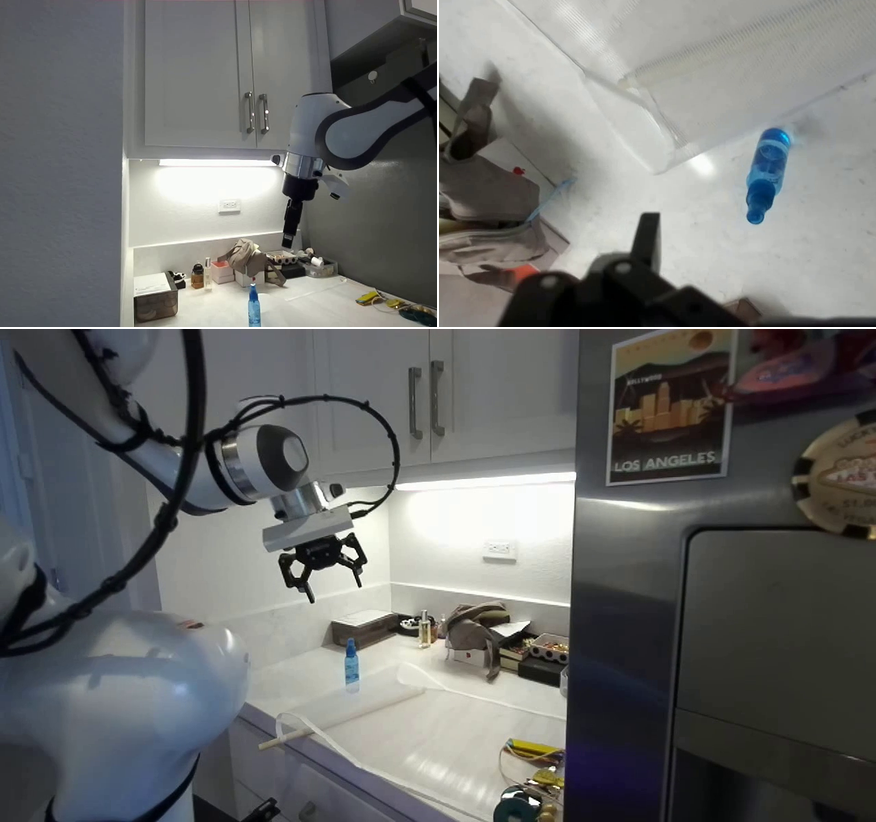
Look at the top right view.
Operator: need width of the blue bottle located at <766, 172>
(in cm)
Robot: It's about 3.1 cm across.
Operator: Find the distance between the blue bottle located at <766, 172> and the camera. (in cm)
Robot: It's about 35.2 cm away.
